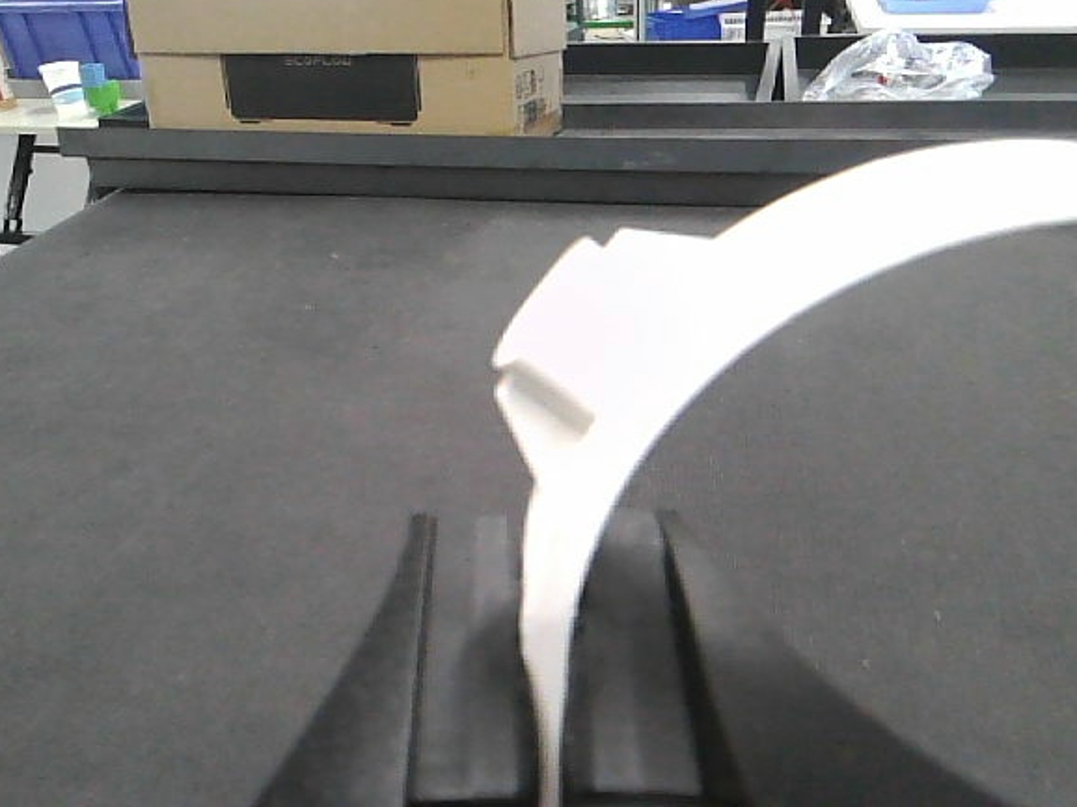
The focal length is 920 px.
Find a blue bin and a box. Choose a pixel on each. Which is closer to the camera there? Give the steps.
Blue bin: pixel (69, 19), depth: about 173.7 cm
Box: pixel (343, 28), depth: about 103.2 cm
Compare the depths: 103.2 < 173.7
Closer to the camera: box
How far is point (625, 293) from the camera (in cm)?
10.1
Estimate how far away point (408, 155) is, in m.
1.05
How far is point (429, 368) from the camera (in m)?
0.74
